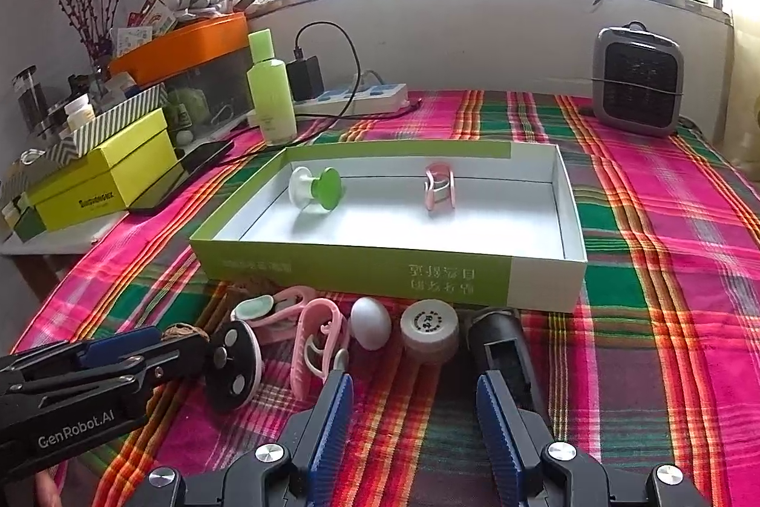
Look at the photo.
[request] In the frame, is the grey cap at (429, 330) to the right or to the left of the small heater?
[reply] left
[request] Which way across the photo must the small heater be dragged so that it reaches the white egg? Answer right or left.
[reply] left
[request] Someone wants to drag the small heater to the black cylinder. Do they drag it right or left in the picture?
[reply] left
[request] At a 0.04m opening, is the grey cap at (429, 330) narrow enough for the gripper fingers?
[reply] yes
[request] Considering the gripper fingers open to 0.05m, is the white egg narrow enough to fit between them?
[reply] yes
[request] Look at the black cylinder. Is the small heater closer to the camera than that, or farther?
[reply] farther
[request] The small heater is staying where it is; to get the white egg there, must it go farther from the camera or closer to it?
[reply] farther
